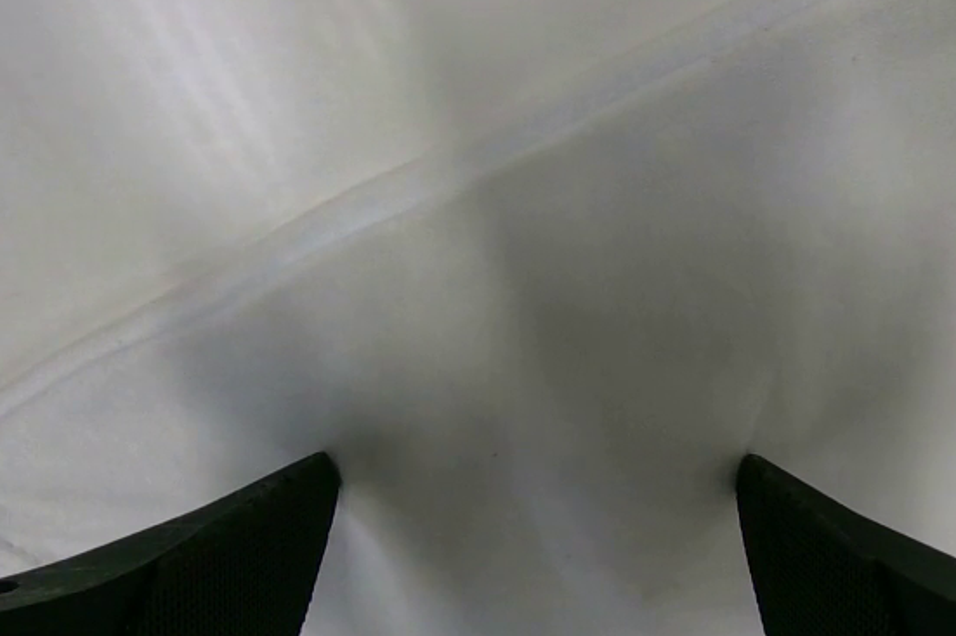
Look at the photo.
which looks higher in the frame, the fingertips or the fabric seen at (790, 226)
the fabric seen at (790, 226)
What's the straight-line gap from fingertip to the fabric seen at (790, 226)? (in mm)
72mm
